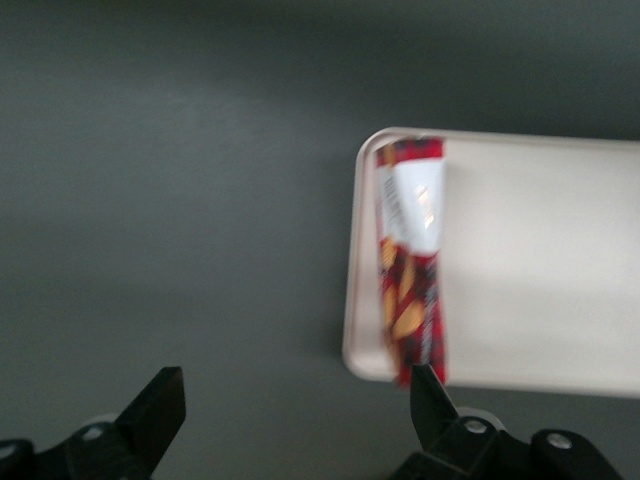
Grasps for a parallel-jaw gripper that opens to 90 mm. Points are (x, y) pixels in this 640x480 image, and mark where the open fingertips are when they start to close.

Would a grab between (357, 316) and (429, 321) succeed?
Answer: No

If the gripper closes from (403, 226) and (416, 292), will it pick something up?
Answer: No

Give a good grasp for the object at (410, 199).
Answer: [[377, 267], [442, 264]]

